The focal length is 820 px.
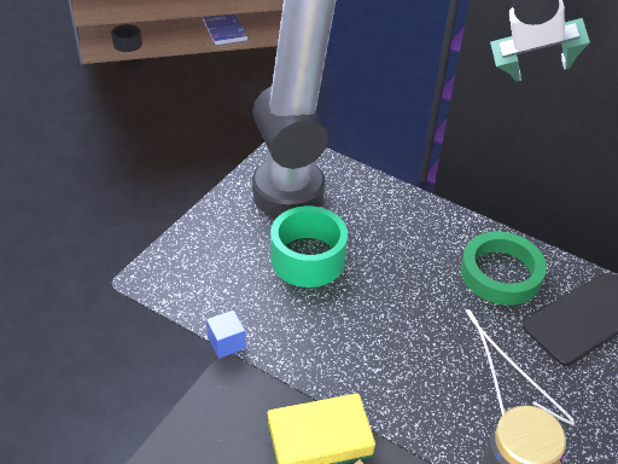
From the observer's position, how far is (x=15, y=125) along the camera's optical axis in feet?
8.429

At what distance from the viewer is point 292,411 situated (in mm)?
852

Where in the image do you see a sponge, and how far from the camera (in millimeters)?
(320, 434), 834 millimeters

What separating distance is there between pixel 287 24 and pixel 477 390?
0.460 metres

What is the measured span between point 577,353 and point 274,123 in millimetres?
449

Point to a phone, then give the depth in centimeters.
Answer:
(586, 318), 97.7 centimeters

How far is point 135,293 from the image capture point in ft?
3.264

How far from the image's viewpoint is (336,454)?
823mm

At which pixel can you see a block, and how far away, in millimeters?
(226, 334), 913 millimeters

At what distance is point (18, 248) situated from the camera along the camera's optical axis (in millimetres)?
2206

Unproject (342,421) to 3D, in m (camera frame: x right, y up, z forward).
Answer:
(0.034, -0.195, 0.846)

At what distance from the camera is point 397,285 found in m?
1.016

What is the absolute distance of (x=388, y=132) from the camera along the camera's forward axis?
2.611 metres

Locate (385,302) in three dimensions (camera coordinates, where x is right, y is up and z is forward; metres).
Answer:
(0.093, -0.086, 0.996)

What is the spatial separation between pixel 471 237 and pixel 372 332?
0.703 feet

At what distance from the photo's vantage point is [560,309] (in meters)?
0.985
